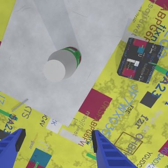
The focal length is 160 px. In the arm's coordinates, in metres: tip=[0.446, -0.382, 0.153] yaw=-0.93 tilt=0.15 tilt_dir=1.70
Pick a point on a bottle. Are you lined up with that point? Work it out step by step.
Bottle: pixel (59, 67)
Going straight down, the gripper lands at: (83, 70)
Offset right in the image ≈ -0.021 m
Offset up in the image ≈ 0.034 m
Image right, in the arm's axes = (cos(yaw), sin(yaw)) = (cos(-0.93), sin(-0.93)) = (0.598, -0.802)
Image up, in the arm's axes = (-sin(yaw), cos(yaw)) = (0.802, 0.598)
Move = offset right × image right + offset up × image up = -0.021 × (0.598, -0.802) + 0.034 × (0.802, 0.598) = (0.015, 0.037) m
Goal = tip + move = (0.446, -0.382) + (0.015, 0.037) = (0.461, -0.345) m
Distance to move = √(0.015² + 0.037²) = 0.040 m
Lined up (within 0.02 m)? 0.040 ≥ 0.02, so no
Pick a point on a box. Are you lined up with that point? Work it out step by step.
Box: pixel (139, 60)
Going straight down, the gripper lands at: (83, 70)
Offset right in the image ≈ 0.112 m
Offset up in the image ≈ 0.033 m
Image right, in the arm's axes = (cos(yaw), sin(yaw)) = (cos(-0.93), sin(-0.93)) = (0.598, -0.802)
Image up, in the arm's axes = (-sin(yaw), cos(yaw)) = (0.802, 0.598)
Move = offset right × image right + offset up × image up = 0.112 × (0.598, -0.802) + 0.033 × (0.802, 0.598) = (0.093, -0.070) m
Goal = tip + move = (0.446, -0.382) + (0.093, -0.070) = (0.539, -0.452) m
Distance to move = √(0.093² + (-0.070)²) = 0.116 m
Lined up (within 0.02 m)? 0.116 ≥ 0.02, so no
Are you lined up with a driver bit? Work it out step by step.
Driver bit: pixel (19, 105)
Going straight down, the gripper lands at: (83, 70)
Offset right in the image ≈ -0.155 m
Offset up in the image ≈ -0.097 m
Image right, in the arm's axes = (cos(yaw), sin(yaw)) = (cos(-0.93), sin(-0.93)) = (0.598, -0.802)
Image up, in the arm's axes = (-sin(yaw), cos(yaw)) = (0.802, 0.598)
Move = offset right × image right + offset up × image up = -0.155 × (0.598, -0.802) + (-0.097) × (0.802, 0.598) = (-0.170, 0.066) m
Goal = tip + move = (0.446, -0.382) + (-0.170, 0.066) = (0.276, -0.316) m
Distance to move = √((-0.170)² + 0.066²) = 0.182 m
Lined up (within 0.02 m)? 0.182 ≥ 0.02, so no
